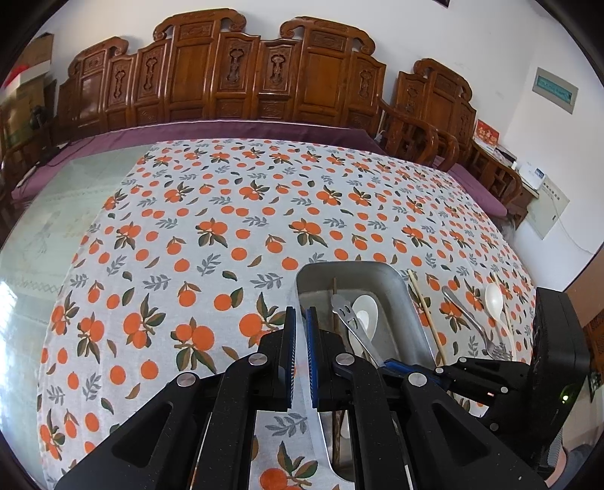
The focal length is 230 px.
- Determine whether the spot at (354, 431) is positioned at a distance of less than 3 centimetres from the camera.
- No
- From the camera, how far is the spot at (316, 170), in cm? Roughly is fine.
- 49 centimetres
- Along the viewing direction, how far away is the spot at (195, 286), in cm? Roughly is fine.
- 25 centimetres
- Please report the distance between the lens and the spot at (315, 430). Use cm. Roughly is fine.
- 17 centimetres
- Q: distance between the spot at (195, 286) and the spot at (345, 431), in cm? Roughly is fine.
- 23 centimetres
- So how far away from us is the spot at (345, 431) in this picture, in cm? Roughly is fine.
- 17 centimetres
